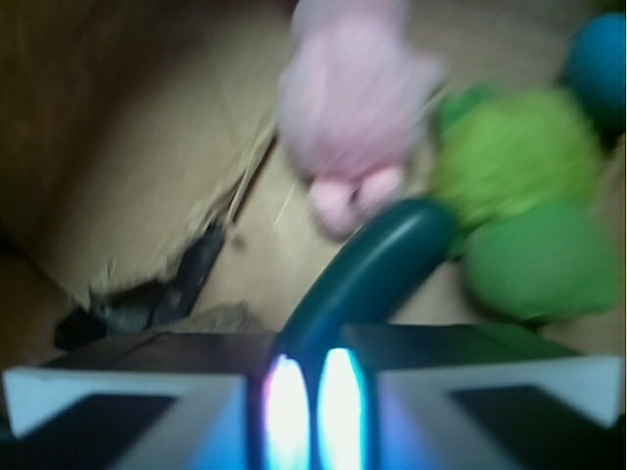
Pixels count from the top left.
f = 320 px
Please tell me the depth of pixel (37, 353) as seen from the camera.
11.6 centimetres
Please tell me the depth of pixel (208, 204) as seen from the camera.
11.0 centimetres
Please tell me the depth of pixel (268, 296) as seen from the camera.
11.2 centimetres
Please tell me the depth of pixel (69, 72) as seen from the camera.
12.6 centimetres
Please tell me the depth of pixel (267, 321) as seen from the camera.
11.1 centimetres
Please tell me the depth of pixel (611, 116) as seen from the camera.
9.0 centimetres
